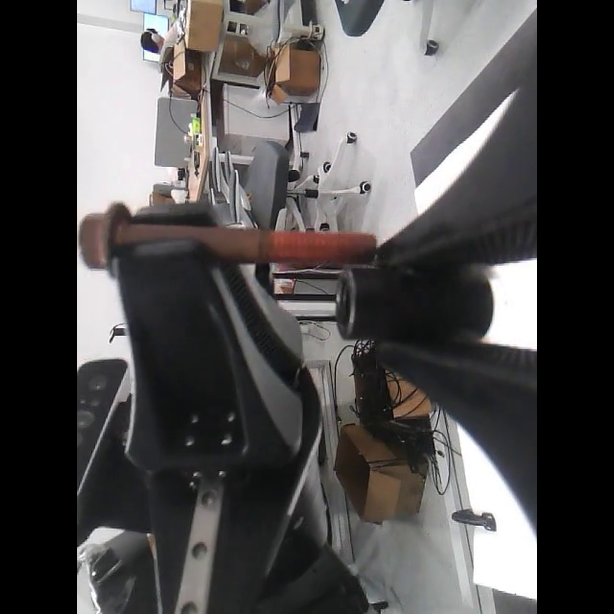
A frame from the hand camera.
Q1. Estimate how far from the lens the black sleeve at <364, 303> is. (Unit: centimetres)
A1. roughly 10 cm

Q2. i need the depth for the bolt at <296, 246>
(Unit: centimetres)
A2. roughly 11 cm

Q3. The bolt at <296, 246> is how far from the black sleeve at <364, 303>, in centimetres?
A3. roughly 2 cm

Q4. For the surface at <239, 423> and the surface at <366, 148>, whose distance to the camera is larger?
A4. the surface at <366, 148>

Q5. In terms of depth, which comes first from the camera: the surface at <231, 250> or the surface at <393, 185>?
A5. the surface at <231, 250>

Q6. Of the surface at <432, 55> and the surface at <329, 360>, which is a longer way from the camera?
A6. the surface at <329, 360>

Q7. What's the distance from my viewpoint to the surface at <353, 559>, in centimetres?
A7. roughly 274 cm

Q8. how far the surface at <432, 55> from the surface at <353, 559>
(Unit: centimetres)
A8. roughly 264 cm

